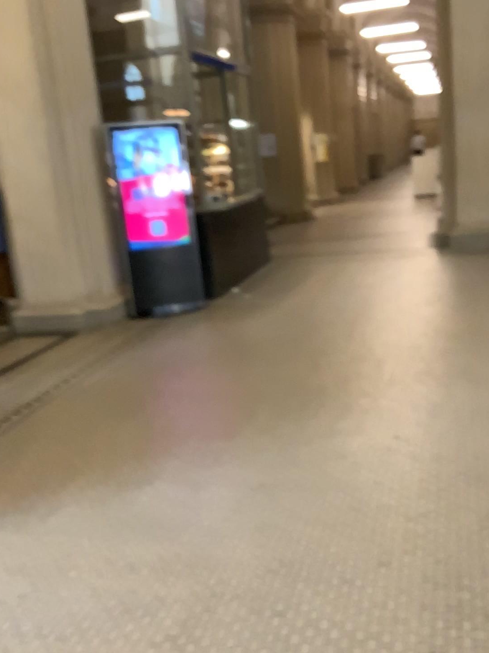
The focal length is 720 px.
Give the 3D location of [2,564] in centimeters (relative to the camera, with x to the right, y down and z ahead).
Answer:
(-94, 92, 283)

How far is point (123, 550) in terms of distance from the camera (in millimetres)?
2826

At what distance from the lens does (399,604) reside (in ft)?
7.55

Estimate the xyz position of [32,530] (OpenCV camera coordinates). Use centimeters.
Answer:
(-89, 86, 308)

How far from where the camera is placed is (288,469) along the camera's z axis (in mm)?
3400

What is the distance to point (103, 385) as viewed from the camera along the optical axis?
5.01 meters

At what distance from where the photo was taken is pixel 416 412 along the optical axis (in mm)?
3917

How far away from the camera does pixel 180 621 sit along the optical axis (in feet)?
7.70

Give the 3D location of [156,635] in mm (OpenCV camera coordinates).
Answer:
(-276, 979, 2293)

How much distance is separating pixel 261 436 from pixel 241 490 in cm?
62

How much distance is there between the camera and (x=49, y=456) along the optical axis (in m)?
3.88

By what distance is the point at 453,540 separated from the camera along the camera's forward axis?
2.63 meters

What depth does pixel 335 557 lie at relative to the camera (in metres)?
2.61
